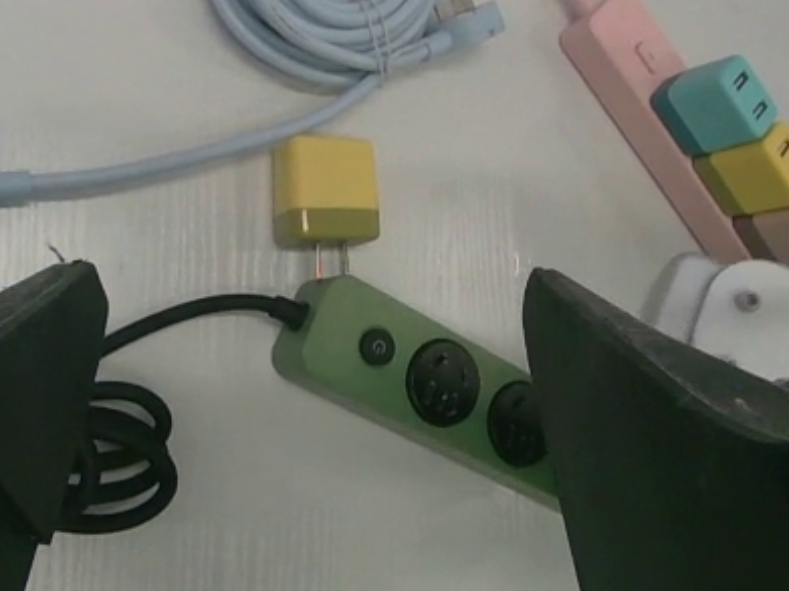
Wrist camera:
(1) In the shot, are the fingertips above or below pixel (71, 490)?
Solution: Above.
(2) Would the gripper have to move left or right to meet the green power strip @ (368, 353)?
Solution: Right.
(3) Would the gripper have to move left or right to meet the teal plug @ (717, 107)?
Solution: Right.
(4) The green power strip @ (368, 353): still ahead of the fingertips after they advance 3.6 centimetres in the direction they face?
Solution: Yes.
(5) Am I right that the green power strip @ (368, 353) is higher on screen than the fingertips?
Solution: No.
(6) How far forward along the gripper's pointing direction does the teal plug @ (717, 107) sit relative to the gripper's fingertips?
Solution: About 200 millimetres.
